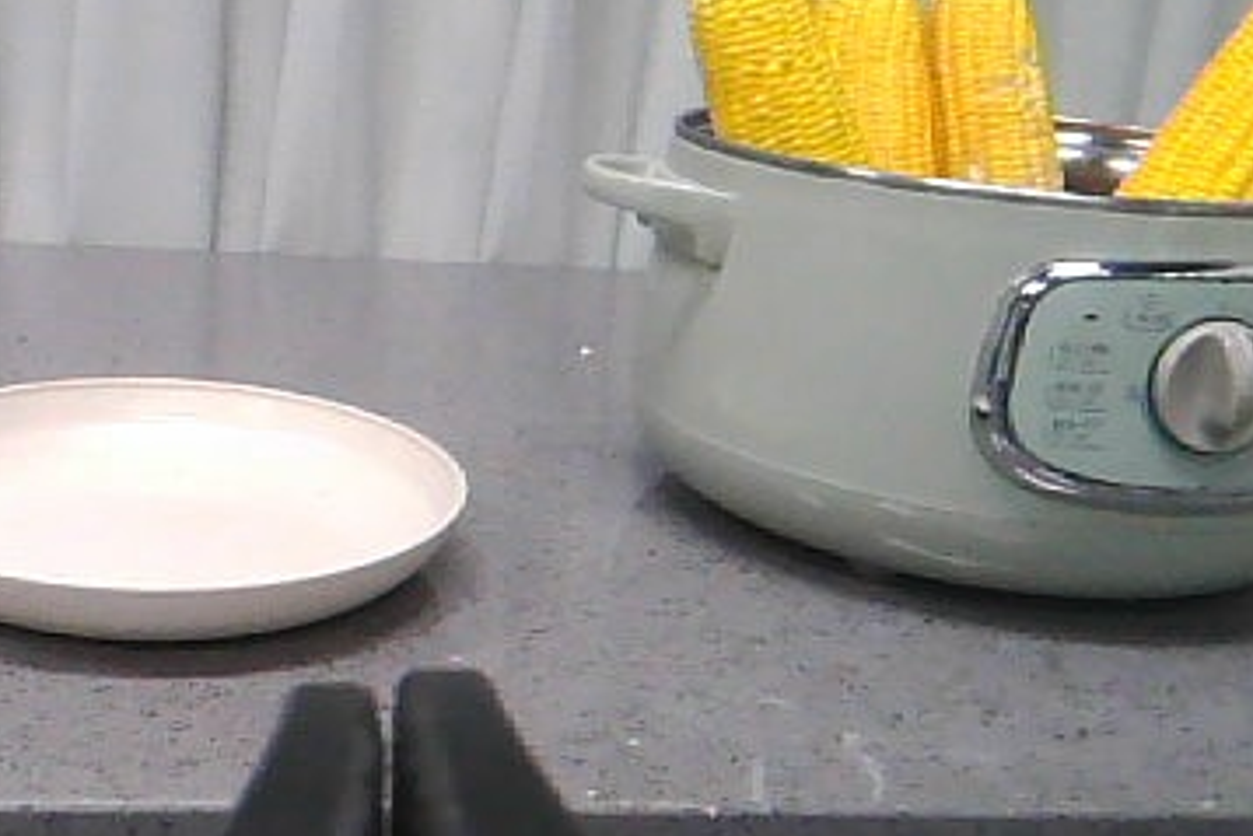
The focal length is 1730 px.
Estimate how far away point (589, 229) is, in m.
1.036
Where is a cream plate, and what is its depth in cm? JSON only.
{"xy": [113, 508], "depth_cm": 56.6}
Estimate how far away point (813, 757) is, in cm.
44.7
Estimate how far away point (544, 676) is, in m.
0.484
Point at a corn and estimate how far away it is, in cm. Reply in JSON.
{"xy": [1240, 134], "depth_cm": 60.5}
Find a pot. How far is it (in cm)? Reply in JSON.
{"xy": [1030, 393], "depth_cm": 50.6}
